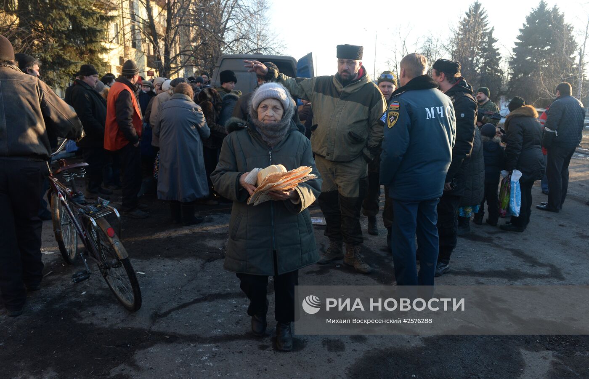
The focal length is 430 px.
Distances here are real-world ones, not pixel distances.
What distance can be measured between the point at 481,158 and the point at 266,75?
296 cm

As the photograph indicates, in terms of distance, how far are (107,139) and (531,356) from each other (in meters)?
5.76

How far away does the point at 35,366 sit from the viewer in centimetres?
297

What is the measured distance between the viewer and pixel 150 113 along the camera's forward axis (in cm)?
751

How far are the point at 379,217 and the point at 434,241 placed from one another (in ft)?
9.78

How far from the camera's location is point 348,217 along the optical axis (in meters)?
4.69

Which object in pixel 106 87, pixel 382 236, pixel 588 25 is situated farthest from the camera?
pixel 588 25

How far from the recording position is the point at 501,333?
3.42 m

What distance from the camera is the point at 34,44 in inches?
584

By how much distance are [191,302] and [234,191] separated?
1586 millimetres

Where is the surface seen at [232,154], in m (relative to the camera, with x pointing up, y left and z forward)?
(0.25, 0.44, 3.02)

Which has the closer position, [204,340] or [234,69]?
[204,340]

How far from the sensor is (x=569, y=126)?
24.0 feet

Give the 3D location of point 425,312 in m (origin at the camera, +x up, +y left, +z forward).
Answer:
(-1.08, -1.16, 3.78)

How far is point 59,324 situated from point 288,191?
2.33m

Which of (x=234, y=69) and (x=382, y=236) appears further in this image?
(x=234, y=69)

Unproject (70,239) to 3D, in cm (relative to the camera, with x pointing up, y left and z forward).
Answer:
(-55, 245, 469)

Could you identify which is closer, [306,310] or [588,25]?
[306,310]

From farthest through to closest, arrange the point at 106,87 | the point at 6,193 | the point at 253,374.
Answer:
the point at 106,87 > the point at 6,193 > the point at 253,374

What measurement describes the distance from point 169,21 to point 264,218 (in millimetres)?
18785

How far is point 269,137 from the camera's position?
296 cm

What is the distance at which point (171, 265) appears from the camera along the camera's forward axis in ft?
15.7

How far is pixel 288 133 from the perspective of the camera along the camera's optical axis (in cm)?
306
